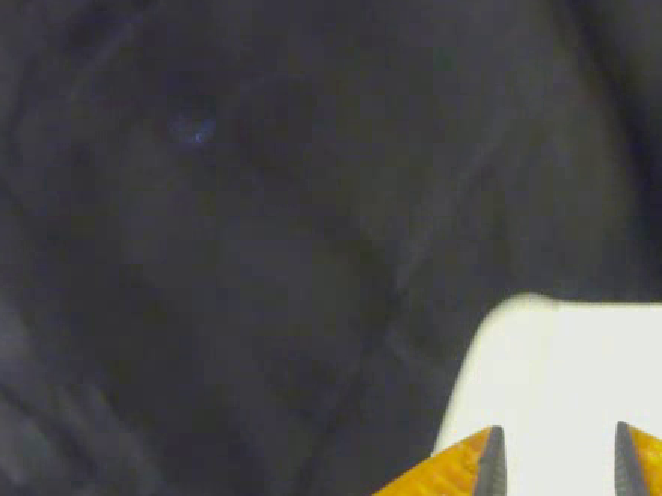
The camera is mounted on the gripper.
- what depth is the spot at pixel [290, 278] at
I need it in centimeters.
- 32.1 centimeters or so.
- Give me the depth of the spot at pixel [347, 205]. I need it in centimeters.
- The camera is 32.8 centimeters from the spot at pixel [347, 205].
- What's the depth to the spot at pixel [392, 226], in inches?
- I'd say 13.5 inches.
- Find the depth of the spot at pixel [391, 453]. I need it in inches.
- About 14.5 inches from the camera.
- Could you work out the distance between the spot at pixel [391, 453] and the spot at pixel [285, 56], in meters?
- roughly 0.334 meters
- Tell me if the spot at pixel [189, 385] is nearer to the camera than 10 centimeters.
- no
